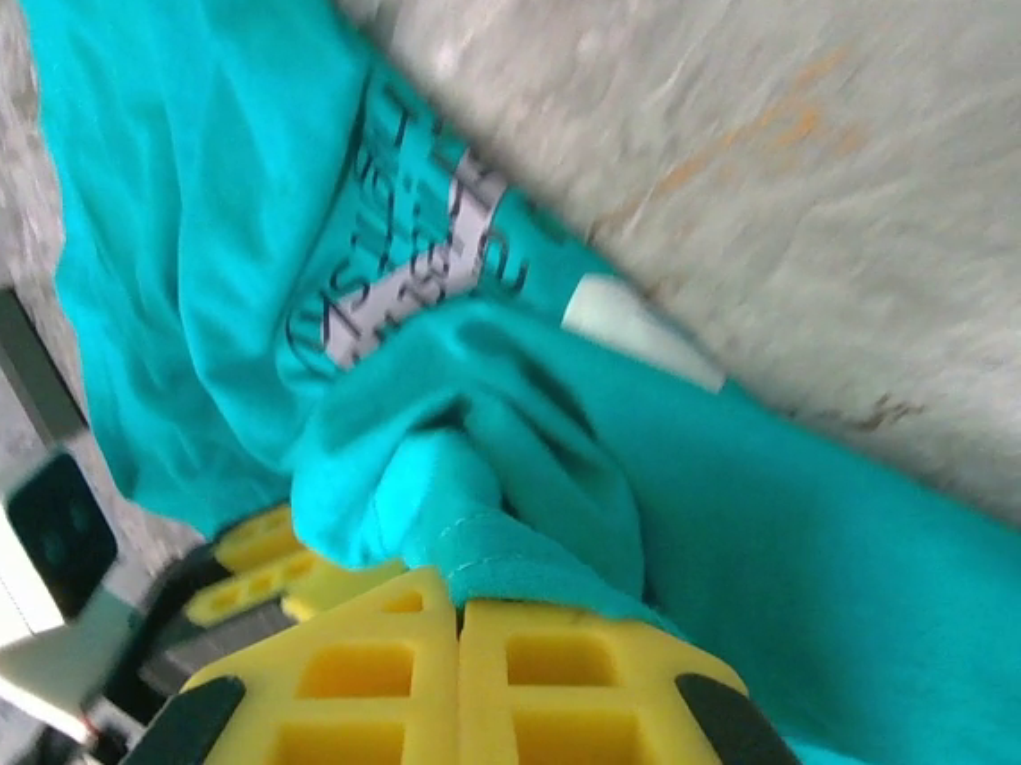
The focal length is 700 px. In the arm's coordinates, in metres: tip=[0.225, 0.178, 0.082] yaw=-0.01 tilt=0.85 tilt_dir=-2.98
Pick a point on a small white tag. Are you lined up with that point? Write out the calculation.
Small white tag: pixel (642, 333)
Where the gripper would land if lowered straight down: (686, 418)
Gap right in the picture: about -0.015 m
Gap up in the picture: about 0.008 m
Picture right, in the arm's axes = (cos(yaw), sin(yaw)) = (cos(-0.01), sin(-0.01)) = (1.000, -0.010)
Picture up, in the arm's axes = (-sin(yaw), cos(yaw)) = (0.010, 1.000)
Move = gap right * picture right + gap up * picture up = -0.015 * (1.000, -0.010) + 0.008 * (0.010, 1.000) = (-0.015, 0.008) m
Target = tip + move = (0.225, 0.178) + (-0.015, 0.008) = (0.210, 0.186) m
Distance to move = sqrt((-0.015)^2 + 0.008^2) = 0.017 m
Lined up (within 0.02 m)? 0.017 < 0.02, so yes
